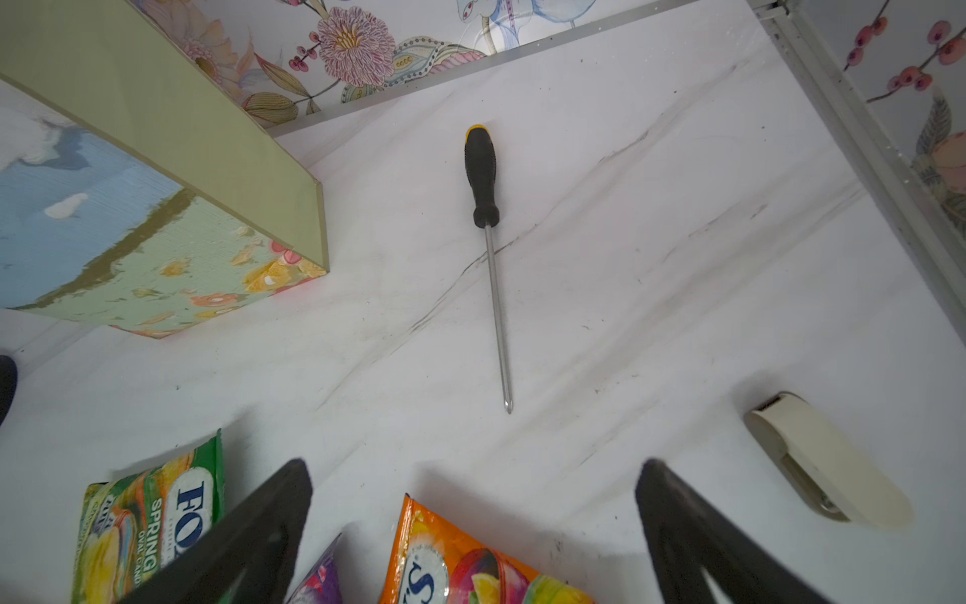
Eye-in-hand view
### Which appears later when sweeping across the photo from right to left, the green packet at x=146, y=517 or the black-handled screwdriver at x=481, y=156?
the green packet

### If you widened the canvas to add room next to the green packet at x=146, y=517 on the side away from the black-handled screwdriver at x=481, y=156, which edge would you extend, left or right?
left

